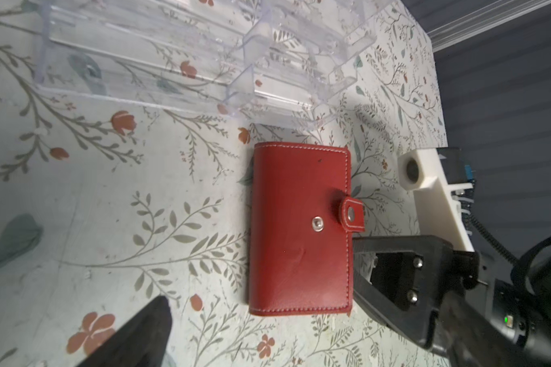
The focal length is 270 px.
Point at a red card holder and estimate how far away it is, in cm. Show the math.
Position in the image: (308, 217)
Endpoints: (251, 228), (352, 232)
Apparent size = √((352 - 251)² + (232 - 228)²) = 101 px
Physical size ≈ 6.8 cm
Depth = focal length · physical size / apparent size = 270 · 6.8 / 101 = 18.2 cm
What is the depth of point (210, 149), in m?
0.180
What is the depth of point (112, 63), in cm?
14.6
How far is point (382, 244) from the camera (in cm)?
18.5
